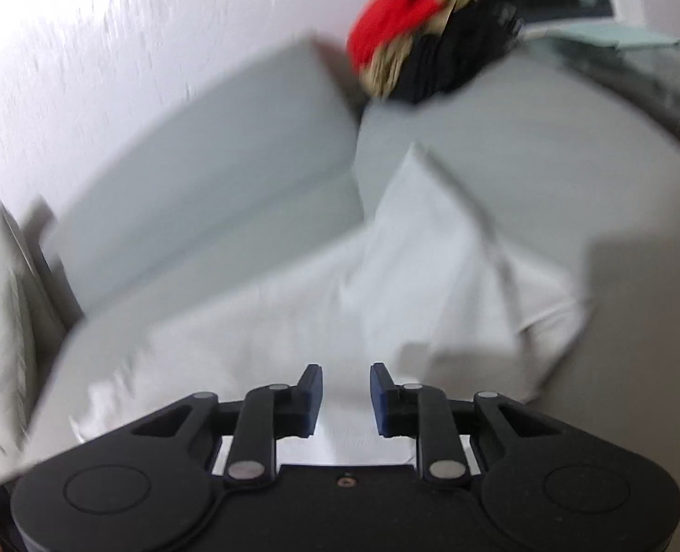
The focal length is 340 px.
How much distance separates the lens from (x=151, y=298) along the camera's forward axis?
50.5 centimetres

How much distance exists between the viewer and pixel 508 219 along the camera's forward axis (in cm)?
19.1

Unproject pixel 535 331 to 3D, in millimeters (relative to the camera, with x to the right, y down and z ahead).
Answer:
(94, 26, 145)

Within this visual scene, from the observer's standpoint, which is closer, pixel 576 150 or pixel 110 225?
pixel 576 150

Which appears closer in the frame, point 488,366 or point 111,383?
point 488,366

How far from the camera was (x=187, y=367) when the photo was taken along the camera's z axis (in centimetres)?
32.1

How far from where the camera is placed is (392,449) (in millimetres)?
175

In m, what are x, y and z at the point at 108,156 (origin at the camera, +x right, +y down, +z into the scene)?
(-0.537, -0.283, 0.630)

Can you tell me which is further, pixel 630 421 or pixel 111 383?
pixel 111 383

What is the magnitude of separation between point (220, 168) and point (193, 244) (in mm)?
145

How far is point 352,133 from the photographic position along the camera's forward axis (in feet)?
1.611

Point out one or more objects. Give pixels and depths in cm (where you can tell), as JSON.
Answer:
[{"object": "T-shirt", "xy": [434, 272], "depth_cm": 21.1}, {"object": "glass table", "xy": [618, 32]}]

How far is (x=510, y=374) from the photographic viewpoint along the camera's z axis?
14.3 centimetres

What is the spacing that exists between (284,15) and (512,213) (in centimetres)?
57.3

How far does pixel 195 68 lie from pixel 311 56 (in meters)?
0.260

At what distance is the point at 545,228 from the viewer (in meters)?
0.168

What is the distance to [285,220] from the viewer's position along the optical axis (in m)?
0.460

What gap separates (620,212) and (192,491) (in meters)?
0.209
